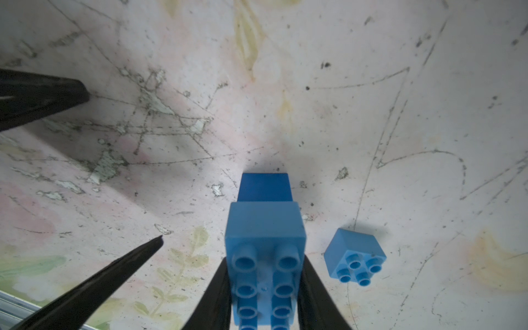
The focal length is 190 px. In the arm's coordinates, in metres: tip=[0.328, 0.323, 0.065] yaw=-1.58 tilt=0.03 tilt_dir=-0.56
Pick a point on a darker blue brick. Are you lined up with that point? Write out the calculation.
Darker blue brick: at (264, 187)
Going straight down, the gripper lands at: (262, 267)
Error right in the image ≈ 0.002 m
Error up in the image ≈ 0.025 m
Image right, in the arm's axes = (cos(yaw), sin(yaw)) = (cos(-1.58), sin(-1.58)) = (-0.009, -1.000)
Image up, in the arm's axes = (-sin(yaw), cos(yaw)) = (1.000, -0.009)
Move = error right × image right + error up × image up = 0.002 × (-0.009, -1.000) + 0.025 × (1.000, -0.009) = (0.025, -0.002) m
Target = tip + move = (0.328, 0.323) + (0.025, -0.002) = (0.353, 0.321) m
Distance to move = √(0.025² + (-0.002)²) = 0.025 m
Lined up (within 0.02 m)? 0.025 ≥ 0.02, so no
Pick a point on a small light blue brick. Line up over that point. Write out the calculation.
Small light blue brick: at (354, 257)
Going straight down, the gripper lands at: (262, 267)
Error right in the image ≈ 0.067 m
Error up in the image ≈ -0.028 m, ignoring height (the point only appears above the landing spot because of the viewpoint)
Image right, in the arm's axes = (cos(yaw), sin(yaw)) = (cos(-1.58), sin(-1.58)) = (-0.009, -1.000)
Image up, in the arm's axes = (-sin(yaw), cos(yaw)) = (1.000, -0.009)
Move = error right × image right + error up × image up = 0.067 × (-0.009, -1.000) + (-0.028) × (1.000, -0.009) = (-0.029, -0.067) m
Target = tip + move = (0.328, 0.323) + (-0.029, -0.067) = (0.299, 0.256) m
Distance to move = √((-0.029)² + (-0.067)²) = 0.073 m
Already lined up (within 0.02 m)? 0.073 ≥ 0.02, so no
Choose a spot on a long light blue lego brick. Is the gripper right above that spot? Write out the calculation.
Long light blue lego brick: at (265, 228)
Going straight down, the gripper lands at: (262, 267)
Error right in the image ≈ 0.001 m
Error up in the image ≈ 0.034 m
Image right, in the arm's axes = (cos(yaw), sin(yaw)) = (cos(-1.58), sin(-1.58)) = (-0.009, -1.000)
Image up, in the arm's axes = (-sin(yaw), cos(yaw)) = (1.000, -0.009)
Move = error right × image right + error up × image up = 0.001 × (-0.009, -1.000) + 0.034 × (1.000, -0.009) = (0.034, -0.001) m
Target = tip + move = (0.328, 0.323) + (0.034, -0.001) = (0.362, 0.322) m
Distance to move = √(0.034² + (-0.001)²) = 0.034 m
Lined up (within 0.02 m)? 0.034 ≥ 0.02, so no
